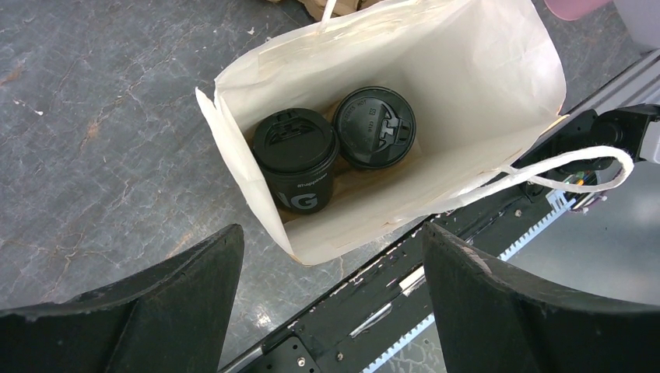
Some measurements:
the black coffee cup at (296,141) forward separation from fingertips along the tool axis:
0.164 m
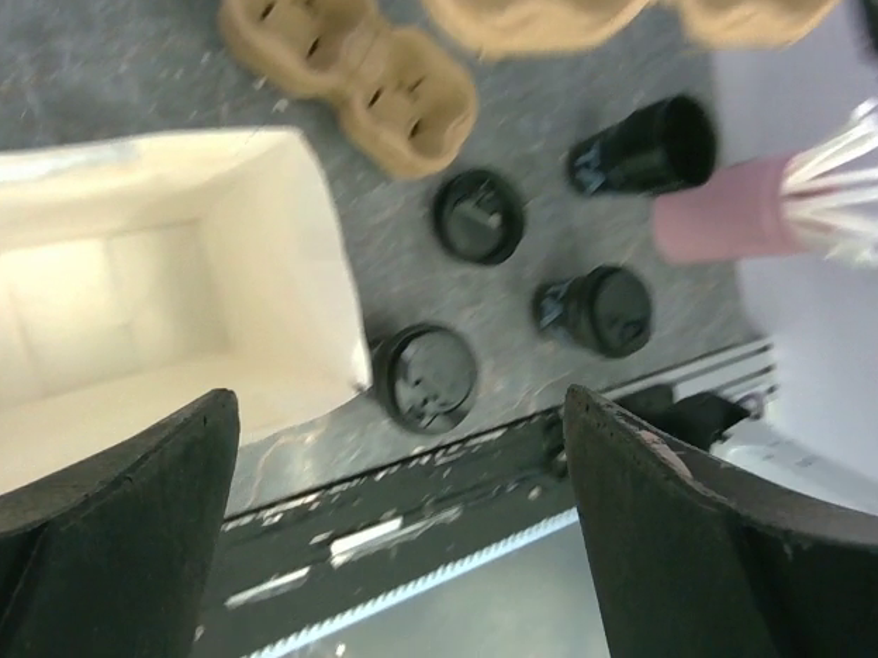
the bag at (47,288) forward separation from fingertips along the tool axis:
0.219 m
